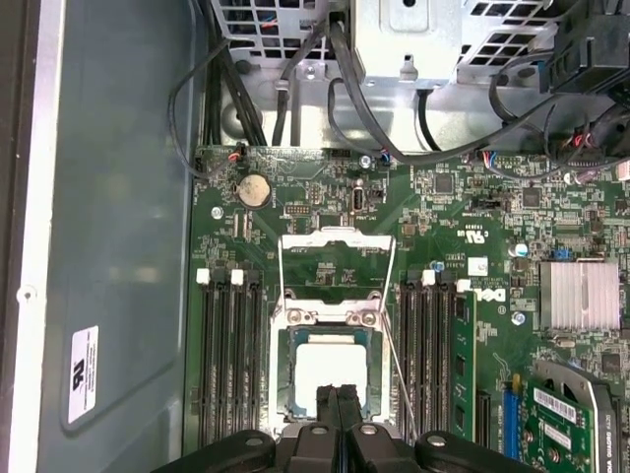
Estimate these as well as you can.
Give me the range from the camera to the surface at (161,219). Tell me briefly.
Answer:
0.208 metres or so.
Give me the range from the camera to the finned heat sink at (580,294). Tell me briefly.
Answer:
0.242 metres or so.
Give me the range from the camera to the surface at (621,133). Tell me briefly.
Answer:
0.255 metres or so.
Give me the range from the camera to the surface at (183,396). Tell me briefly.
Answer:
0.245 metres or so.
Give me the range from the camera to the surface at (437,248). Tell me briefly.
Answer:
0.252 metres or so.
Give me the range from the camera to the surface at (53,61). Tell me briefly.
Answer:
0.103 metres or so.
